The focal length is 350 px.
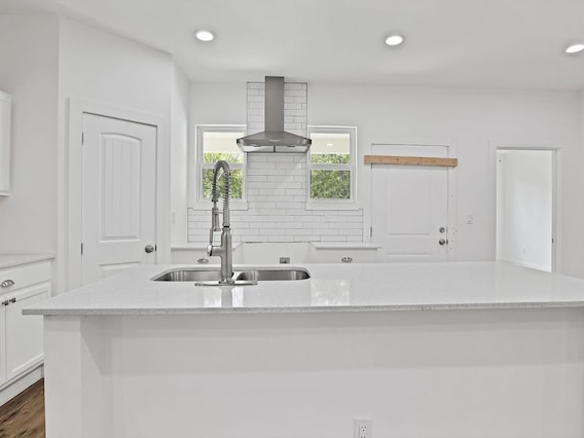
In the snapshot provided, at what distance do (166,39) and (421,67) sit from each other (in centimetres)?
259

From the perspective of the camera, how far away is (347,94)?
421cm

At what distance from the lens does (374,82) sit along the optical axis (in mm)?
4177

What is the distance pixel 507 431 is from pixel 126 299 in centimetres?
166

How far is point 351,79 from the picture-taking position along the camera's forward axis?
160 inches

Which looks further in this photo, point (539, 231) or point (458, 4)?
point (539, 231)

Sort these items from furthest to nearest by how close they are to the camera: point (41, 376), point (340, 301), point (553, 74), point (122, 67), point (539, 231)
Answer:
point (539, 231)
point (553, 74)
point (122, 67)
point (41, 376)
point (340, 301)

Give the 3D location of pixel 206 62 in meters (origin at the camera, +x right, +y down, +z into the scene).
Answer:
(-0.88, -1.62, 3.61)

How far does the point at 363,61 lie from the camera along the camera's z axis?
142 inches

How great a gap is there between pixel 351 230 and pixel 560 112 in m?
3.07

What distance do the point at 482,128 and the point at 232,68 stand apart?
3.11 metres

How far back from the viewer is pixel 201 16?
283cm

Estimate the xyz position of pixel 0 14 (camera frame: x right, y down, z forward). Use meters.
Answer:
(-2.27, -1.59, 2.73)

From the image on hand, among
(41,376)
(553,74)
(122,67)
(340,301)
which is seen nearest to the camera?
(340,301)

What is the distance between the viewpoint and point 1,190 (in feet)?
8.66

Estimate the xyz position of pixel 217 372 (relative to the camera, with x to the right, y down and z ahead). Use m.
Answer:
(-0.30, 0.62, 1.41)

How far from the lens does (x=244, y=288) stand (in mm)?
1491

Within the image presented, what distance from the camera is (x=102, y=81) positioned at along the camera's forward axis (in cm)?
297

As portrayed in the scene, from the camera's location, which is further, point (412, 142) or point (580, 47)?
point (412, 142)

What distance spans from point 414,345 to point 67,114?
117 inches

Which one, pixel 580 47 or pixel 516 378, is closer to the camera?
pixel 516 378

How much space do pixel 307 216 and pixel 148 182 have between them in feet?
5.96

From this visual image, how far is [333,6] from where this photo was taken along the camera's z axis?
2674 millimetres
